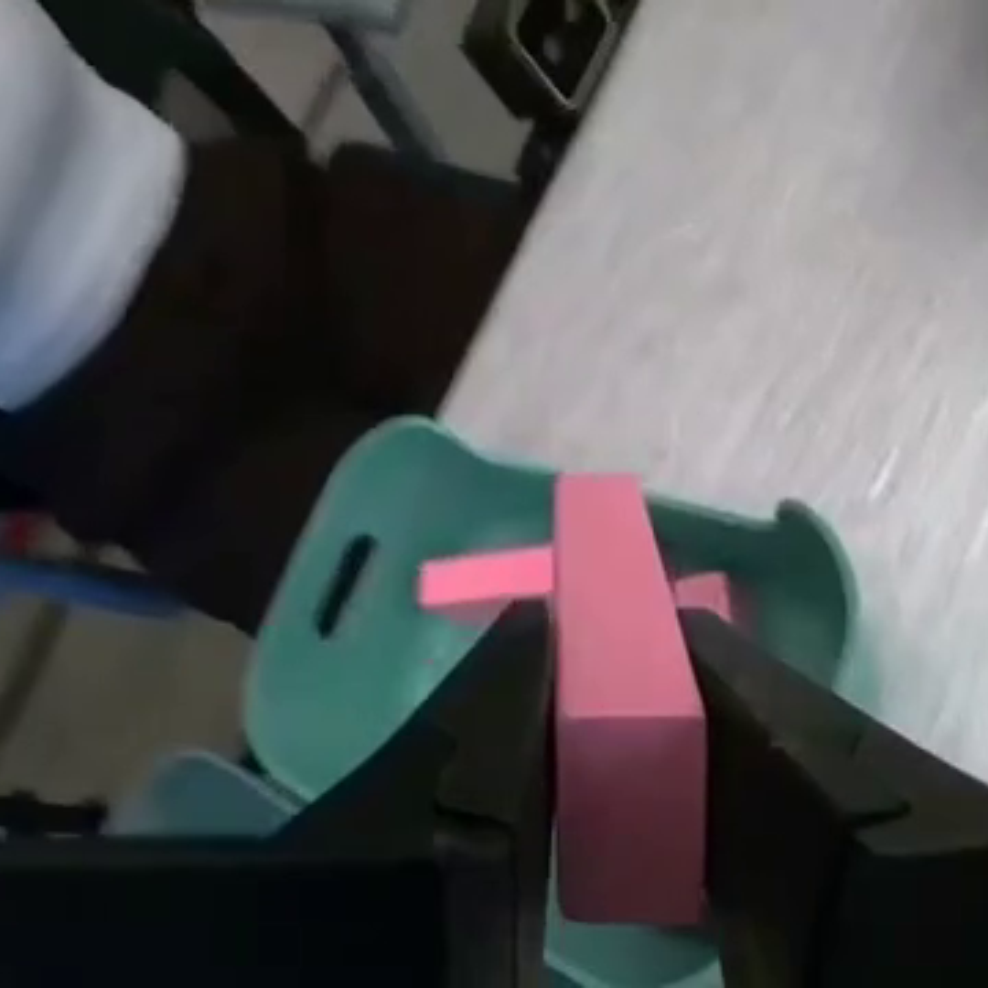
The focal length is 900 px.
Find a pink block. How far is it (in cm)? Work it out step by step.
Pixel: (627, 690)
Endpoints: (558, 699), (698, 699)
Size in the image = 698 - 558 = 140 px
Physical size ≈ 1.3 cm
Depth = focal length · physical size / size in the image = 900 · 1.3 / 140 = 8.4 cm
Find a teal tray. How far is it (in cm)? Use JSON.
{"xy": [421, 503], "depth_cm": 27.7}
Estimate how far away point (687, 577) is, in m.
0.24
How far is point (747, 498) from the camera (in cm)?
26.0
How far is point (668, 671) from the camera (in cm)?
8.8
